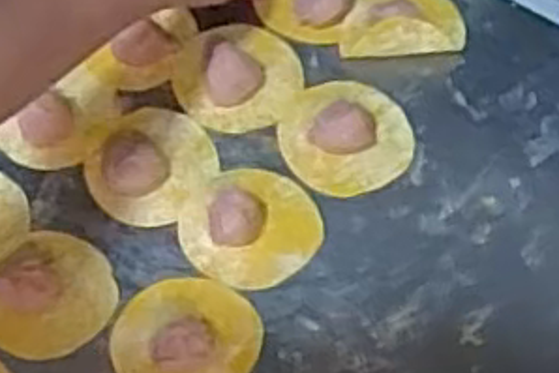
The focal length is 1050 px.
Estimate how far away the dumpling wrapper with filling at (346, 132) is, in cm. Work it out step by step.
Edges: (276, 139), (416, 139)
True span: about 8.4 cm
Apparent span = 416 - 276 = 140 px
Depth = focal length * true span / apparent span = 1050 * 8.4 / 140 = 63.0 cm
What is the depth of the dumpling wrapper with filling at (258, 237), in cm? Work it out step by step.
Edges: (176, 230), (324, 230)
True span: about 8.6 cm
Apparent span = 324 - 176 = 148 px
Depth = focal length * true span / apparent span = 1050 * 8.6 / 148 = 61.0 cm
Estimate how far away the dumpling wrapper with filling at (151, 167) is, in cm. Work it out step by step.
Edges: (190, 119), (108, 215)
True span: about 7.8 cm
Apparent span = sqrt((190 - 108)^2 + (215 - 119)^2) = 126 px
Depth = focal length * true span / apparent span = 1050 * 7.8 / 126 = 65.0 cm
